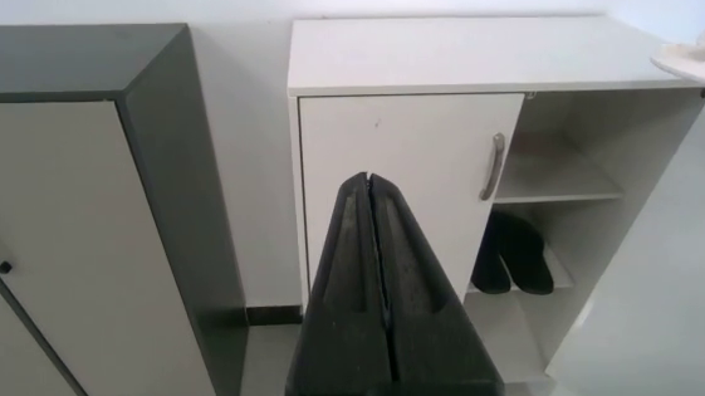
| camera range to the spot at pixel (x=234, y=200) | 94.1 centimeters |
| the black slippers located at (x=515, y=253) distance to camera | 87.8 centimeters |
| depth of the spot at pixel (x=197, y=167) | 75.2 centimeters |
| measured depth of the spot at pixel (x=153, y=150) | 55.6 centimeters |
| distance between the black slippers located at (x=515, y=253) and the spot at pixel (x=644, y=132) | 32.3 centimeters |
